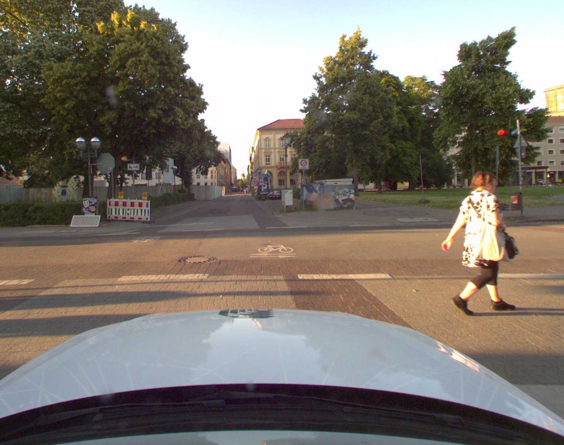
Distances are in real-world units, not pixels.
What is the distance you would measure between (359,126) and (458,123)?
1022 cm

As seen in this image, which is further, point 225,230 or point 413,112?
point 413,112

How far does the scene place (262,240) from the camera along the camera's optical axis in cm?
851

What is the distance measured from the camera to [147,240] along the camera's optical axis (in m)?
8.72

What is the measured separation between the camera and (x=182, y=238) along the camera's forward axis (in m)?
9.04

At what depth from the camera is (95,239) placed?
369 inches

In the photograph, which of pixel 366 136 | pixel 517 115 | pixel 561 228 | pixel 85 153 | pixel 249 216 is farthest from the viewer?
pixel 366 136

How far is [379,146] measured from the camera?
29.9m

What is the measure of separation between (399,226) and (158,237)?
7.78 meters

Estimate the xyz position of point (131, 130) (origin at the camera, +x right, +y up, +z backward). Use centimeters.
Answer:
(-804, 480, -1632)

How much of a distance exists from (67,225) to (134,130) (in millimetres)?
5872

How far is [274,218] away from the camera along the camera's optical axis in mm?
15170

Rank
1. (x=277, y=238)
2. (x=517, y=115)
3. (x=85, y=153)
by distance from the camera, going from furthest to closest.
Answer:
(x=517, y=115) → (x=85, y=153) → (x=277, y=238)

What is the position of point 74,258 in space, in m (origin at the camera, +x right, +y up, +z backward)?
(-4.49, -0.77, -6.75)

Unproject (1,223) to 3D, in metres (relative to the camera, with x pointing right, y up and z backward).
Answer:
(-12.02, -0.12, -12.83)

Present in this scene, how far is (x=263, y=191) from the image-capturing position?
1616 inches

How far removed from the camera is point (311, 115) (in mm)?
31126

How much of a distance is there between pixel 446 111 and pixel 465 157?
3960 mm

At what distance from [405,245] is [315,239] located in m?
2.07

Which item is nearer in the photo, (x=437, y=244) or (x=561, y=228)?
(x=437, y=244)

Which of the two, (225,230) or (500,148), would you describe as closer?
(225,230)

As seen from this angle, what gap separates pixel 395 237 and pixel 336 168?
171ft

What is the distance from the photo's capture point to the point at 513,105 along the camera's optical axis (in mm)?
17527
